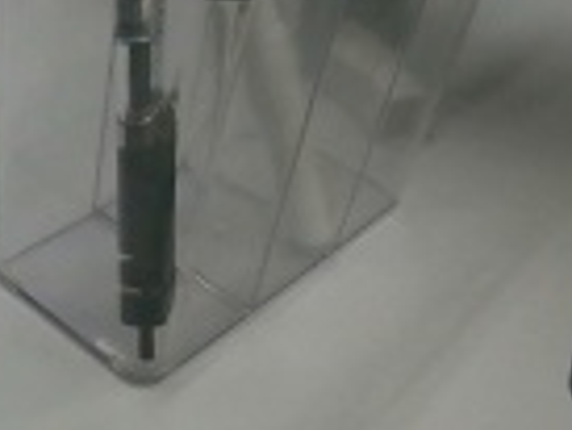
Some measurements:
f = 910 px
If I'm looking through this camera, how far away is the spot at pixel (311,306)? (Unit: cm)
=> 25.6 cm.
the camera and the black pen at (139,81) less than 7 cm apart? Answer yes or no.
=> No.
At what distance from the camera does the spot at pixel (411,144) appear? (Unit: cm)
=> 27.9 cm.
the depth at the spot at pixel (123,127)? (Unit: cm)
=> 18.3 cm.
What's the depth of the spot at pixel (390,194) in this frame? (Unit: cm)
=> 29.0 cm.
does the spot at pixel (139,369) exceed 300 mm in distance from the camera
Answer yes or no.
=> No.
